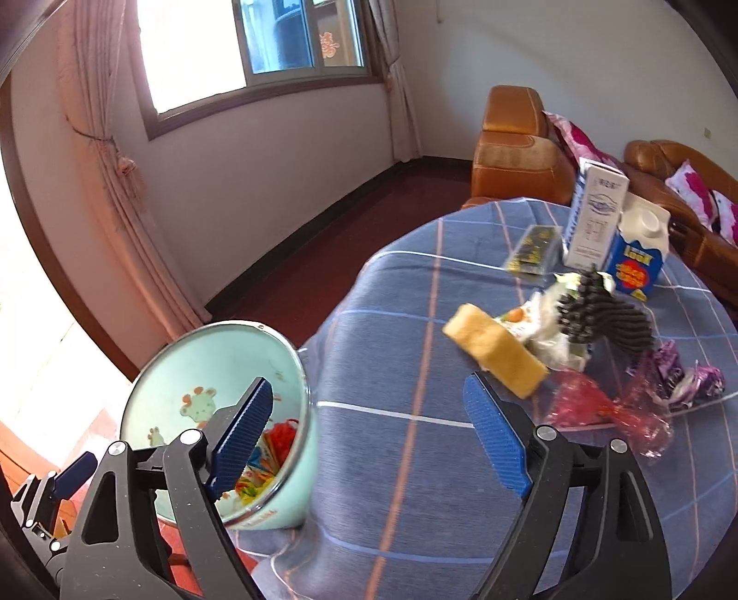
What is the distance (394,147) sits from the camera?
2.182m

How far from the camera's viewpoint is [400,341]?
8.97 inches

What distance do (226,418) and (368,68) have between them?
2.438 meters

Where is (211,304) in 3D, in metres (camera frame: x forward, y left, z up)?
(1.149, 0.688, -0.007)

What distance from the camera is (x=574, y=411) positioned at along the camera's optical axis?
5.65 inches

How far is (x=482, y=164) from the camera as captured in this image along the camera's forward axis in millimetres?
915

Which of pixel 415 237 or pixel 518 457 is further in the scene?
pixel 415 237

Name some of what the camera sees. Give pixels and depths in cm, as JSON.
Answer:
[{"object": "yellow sponge", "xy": [496, 356], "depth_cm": 17.8}, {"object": "pink plastic bag", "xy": [595, 406], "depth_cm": 13.4}, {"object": "crumpled white wrapper", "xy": [540, 328], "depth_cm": 18.3}, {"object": "bin", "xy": [185, 383], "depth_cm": 29.3}, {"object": "blue checked tablecloth", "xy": [415, 323], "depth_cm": 24.0}, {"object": "dark packet", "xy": [533, 249], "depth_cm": 28.4}]

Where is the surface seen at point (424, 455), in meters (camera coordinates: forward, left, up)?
(0.157, -0.037, -0.095)

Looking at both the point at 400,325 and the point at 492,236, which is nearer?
the point at 400,325

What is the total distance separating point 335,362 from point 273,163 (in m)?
1.327

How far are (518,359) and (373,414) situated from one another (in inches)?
4.23

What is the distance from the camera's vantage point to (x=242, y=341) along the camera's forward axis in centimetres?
29.4

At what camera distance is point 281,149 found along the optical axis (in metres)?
1.249

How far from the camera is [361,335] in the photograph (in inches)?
9.31

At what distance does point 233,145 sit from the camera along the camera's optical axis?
1.009 meters

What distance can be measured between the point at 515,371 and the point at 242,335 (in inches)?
10.41

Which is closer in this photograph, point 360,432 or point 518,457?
point 518,457
